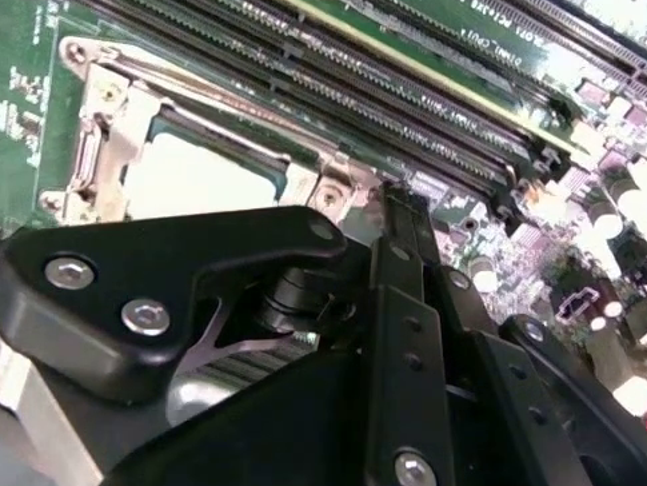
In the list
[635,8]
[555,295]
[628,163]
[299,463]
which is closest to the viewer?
[299,463]

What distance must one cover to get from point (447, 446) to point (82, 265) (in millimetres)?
58

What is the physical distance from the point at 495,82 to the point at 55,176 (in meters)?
0.14

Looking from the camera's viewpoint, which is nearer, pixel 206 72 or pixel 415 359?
pixel 415 359

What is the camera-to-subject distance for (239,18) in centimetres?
13.7

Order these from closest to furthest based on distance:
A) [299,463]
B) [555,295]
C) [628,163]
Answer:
[299,463] → [628,163] → [555,295]

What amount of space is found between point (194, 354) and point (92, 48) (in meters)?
0.10

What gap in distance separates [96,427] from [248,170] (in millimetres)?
99

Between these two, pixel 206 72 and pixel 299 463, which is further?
pixel 206 72

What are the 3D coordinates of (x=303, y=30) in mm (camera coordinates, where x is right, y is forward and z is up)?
(-5, 136, 55)

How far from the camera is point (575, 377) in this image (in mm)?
108

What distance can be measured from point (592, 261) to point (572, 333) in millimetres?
33

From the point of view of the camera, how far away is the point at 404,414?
0.237 feet

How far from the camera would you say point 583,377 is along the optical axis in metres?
0.11

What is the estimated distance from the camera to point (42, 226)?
0.19 m

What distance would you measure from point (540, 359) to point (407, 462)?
0.06 metres

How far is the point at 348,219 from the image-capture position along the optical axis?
0.17 m

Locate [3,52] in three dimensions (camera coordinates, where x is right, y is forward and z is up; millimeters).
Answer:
(-91, 155, 54)

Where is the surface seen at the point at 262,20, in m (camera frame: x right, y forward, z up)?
(-0.016, 0.136, 0.057)

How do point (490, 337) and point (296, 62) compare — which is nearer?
point (490, 337)

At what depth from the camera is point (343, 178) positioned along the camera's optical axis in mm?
161

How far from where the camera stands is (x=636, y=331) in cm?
16.9

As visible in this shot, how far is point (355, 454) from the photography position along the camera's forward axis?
2.65 inches
